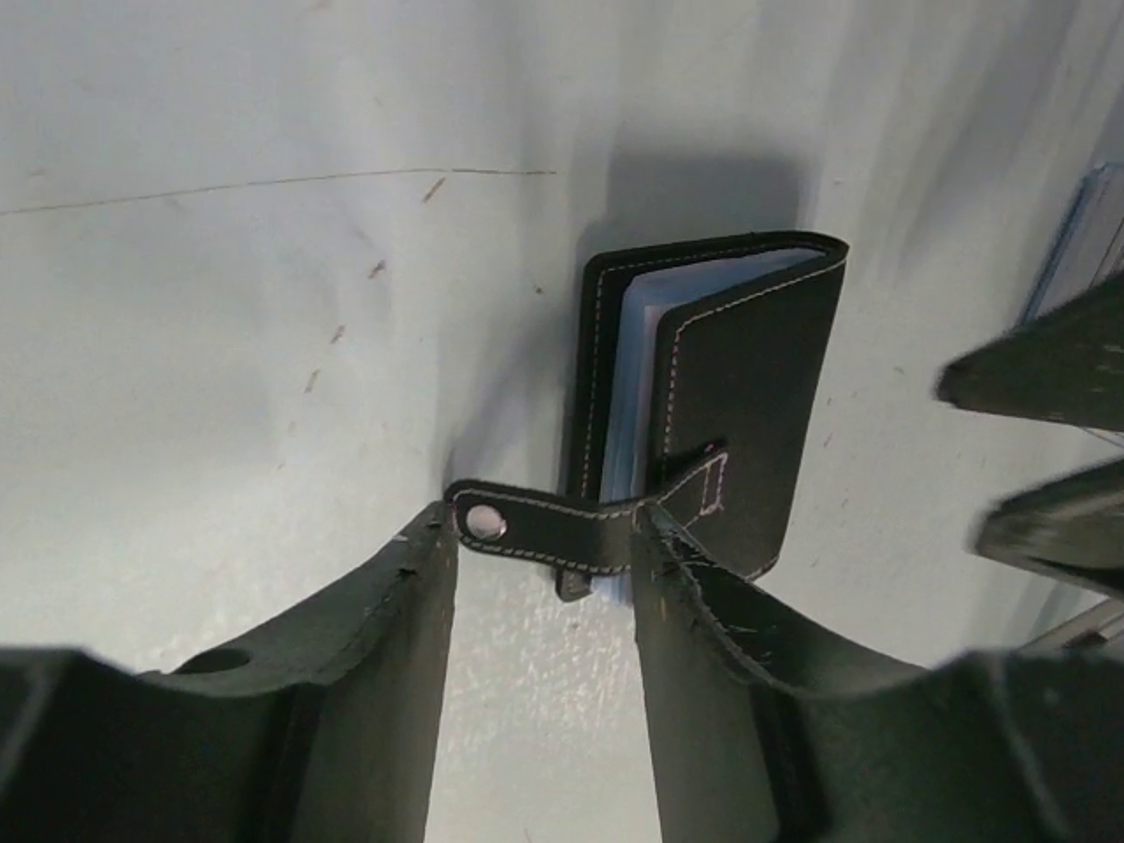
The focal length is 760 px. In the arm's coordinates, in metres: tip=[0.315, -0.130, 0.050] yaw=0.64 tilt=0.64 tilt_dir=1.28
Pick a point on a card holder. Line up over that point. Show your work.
Card holder: pixel (740, 341)
Where the gripper would land: (456, 430)
Error right in the image ~ 0.065 m
Error up in the image ~ 0.017 m
Image right, in the arm's axes = (cos(yaw), sin(yaw)) = (cos(0.64), sin(0.64)) = (0.802, 0.597)
Image up, in the arm's axes = (-sin(yaw), cos(yaw)) = (-0.597, 0.802)
Move = error right * image right + error up * image up = 0.065 * (0.802, 0.597) + 0.017 * (-0.597, 0.802) = (0.042, 0.052) m
New position = tip + move = (0.315, -0.130) + (0.042, 0.052) = (0.357, -0.078) m
Distance to move = sqrt(0.042**2 + 0.052**2) = 0.067 m
Lined up before moving (within 0.02 m)? 0.067 >= 0.02, so no
